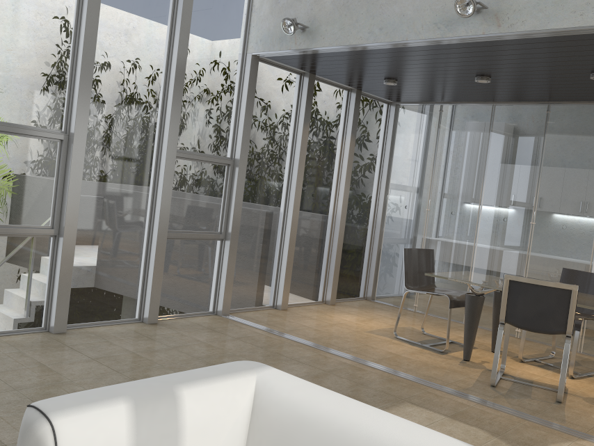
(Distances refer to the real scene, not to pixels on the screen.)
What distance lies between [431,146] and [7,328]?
17.6 ft

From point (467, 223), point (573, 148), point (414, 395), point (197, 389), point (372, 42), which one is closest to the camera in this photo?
point (197, 389)

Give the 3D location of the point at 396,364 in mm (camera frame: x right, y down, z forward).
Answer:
(854, 1214, 5312)

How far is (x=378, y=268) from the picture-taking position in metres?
8.41

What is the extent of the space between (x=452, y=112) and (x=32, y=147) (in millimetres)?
5056

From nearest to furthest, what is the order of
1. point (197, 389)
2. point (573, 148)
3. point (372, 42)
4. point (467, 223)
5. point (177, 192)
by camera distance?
point (197, 389) → point (372, 42) → point (177, 192) → point (573, 148) → point (467, 223)

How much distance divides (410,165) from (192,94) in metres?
3.40

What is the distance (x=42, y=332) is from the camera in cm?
494

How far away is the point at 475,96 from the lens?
713 cm

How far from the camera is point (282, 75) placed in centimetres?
673

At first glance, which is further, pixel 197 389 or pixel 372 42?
pixel 372 42

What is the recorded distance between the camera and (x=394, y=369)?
518 centimetres

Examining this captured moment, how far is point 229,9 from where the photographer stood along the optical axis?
6.05m

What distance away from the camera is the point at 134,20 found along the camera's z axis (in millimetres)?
5272

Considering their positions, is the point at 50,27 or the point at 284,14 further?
the point at 284,14

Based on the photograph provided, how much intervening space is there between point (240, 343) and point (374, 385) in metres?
1.31

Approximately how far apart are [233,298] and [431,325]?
237 centimetres

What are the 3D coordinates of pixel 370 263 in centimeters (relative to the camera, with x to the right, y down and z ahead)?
(100, 55, 844)

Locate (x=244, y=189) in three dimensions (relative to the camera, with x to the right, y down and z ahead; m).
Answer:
(-0.56, -0.35, 6.52)

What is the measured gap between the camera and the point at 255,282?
6828 mm

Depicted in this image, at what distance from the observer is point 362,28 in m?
5.32

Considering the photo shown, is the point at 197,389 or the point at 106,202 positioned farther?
the point at 106,202

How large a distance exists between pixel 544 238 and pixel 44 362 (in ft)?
17.5
